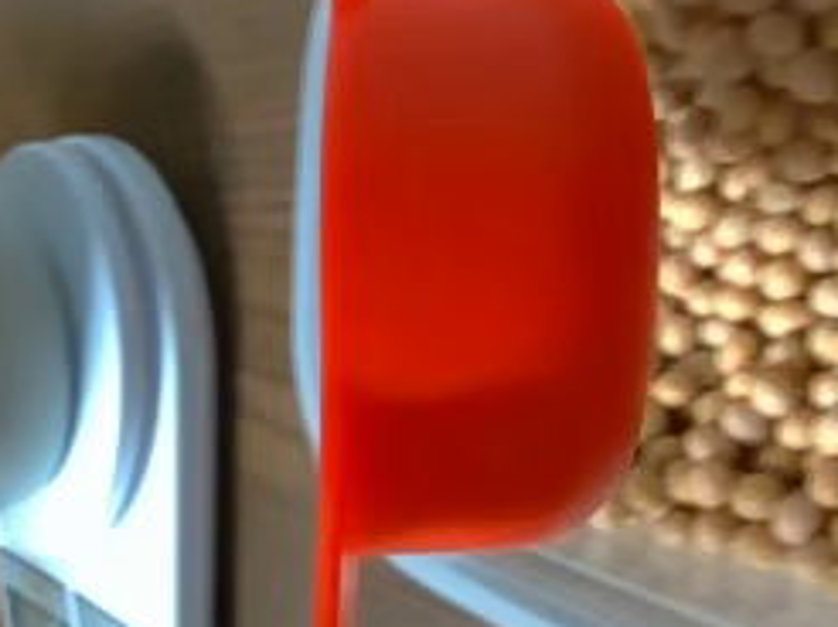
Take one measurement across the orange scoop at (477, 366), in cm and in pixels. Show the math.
True size: about 2.8 cm
Endpoints: (321, 363), (645, 370)
Size in pixels = sqrt((645 - 321)^2 + (370 - 363)^2) = 324 px
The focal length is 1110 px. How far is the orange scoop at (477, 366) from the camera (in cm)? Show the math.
Depth = focal length * true size / size in pixels = 1110 * 2.8 / 324 = 9.6 cm
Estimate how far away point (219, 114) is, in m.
0.346
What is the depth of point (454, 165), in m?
0.090
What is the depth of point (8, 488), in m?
0.343
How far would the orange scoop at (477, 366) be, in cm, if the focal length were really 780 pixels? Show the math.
Depth = focal length * true size / size in pixels = 780 * 2.8 / 324 = 6.7 cm
